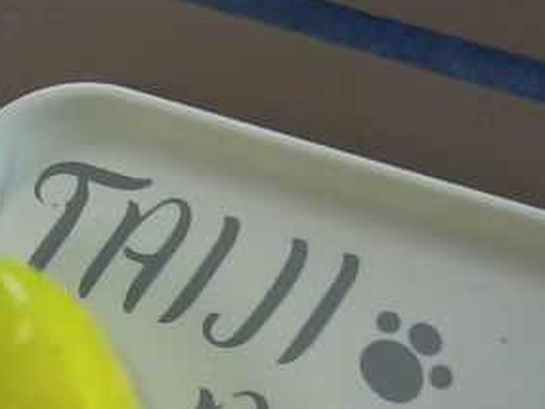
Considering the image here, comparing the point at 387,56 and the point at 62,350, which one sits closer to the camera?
the point at 62,350

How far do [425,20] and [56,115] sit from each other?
91 mm

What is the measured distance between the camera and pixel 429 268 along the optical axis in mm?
203

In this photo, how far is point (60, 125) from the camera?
0.21 meters

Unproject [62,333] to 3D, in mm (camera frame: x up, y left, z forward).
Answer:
(-27, 44, 182)

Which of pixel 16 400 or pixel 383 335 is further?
pixel 383 335

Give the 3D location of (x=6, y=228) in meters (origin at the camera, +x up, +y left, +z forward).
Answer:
(-0.006, 0.063, 0.207)

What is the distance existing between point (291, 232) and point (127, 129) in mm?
45

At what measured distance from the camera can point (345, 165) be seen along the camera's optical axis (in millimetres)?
202

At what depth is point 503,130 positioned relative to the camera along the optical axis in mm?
210

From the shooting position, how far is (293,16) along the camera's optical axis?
0.22 m

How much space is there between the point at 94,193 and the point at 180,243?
24 mm

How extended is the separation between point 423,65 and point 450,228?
4.0cm

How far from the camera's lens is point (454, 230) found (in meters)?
0.20

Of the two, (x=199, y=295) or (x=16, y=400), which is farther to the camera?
(x=199, y=295)

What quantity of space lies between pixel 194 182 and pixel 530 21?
0.09 meters

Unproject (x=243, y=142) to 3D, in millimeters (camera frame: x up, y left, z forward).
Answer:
(14, 7, 205)

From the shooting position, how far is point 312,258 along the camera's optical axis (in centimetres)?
20.4

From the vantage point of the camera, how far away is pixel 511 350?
0.653 feet

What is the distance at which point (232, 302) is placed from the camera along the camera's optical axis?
20.2 centimetres

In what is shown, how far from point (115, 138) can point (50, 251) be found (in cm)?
3.1
